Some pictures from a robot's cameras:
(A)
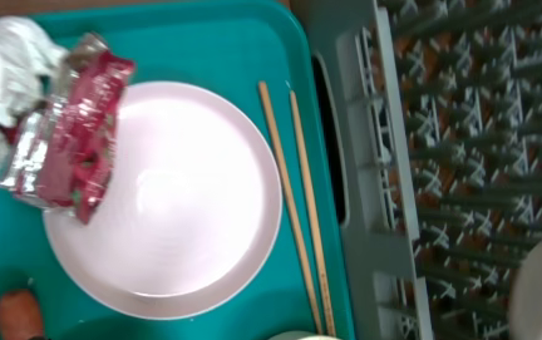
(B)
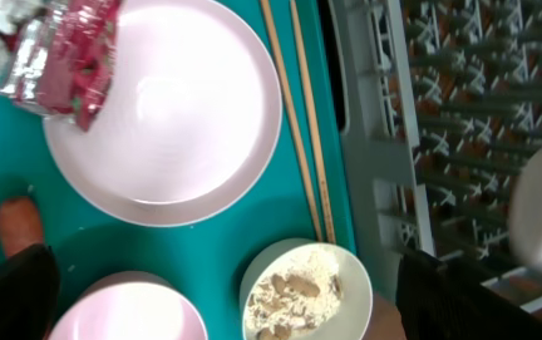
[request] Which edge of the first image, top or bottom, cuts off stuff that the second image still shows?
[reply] Bottom
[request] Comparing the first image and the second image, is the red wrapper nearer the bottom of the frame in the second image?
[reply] No
